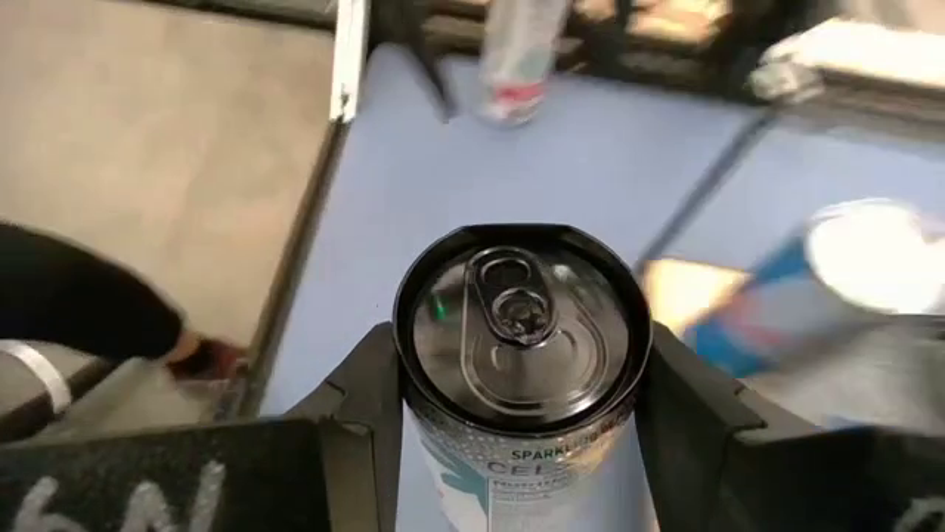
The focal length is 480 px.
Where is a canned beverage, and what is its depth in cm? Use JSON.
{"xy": [851, 278], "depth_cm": 19.3}
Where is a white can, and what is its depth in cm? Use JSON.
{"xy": [526, 21], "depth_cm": 34.4}
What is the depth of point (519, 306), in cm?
10.1
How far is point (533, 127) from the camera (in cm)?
46.1
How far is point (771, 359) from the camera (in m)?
0.23
